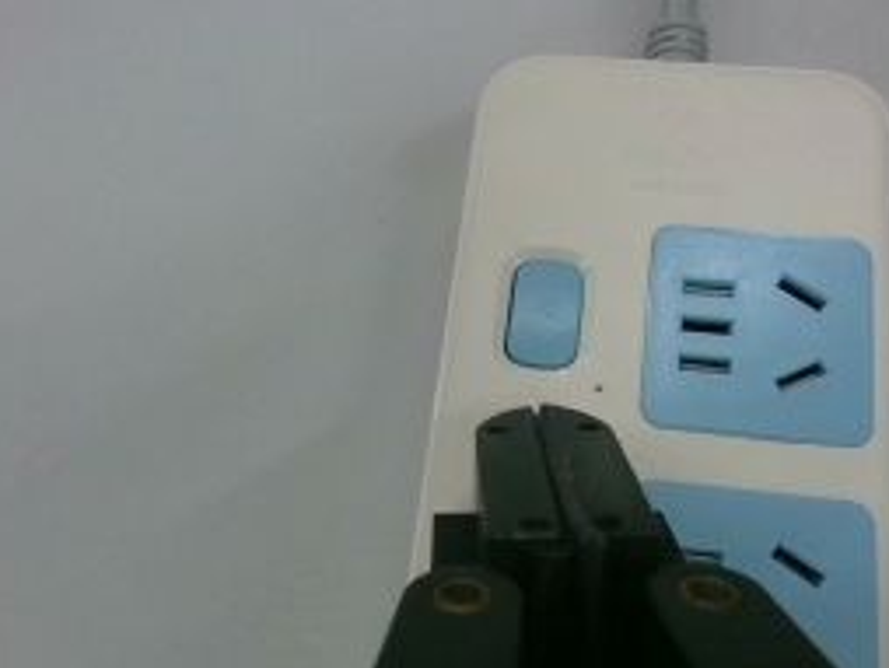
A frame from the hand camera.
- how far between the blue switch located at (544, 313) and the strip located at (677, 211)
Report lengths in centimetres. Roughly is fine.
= 3
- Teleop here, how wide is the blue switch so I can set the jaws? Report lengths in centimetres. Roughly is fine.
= 1
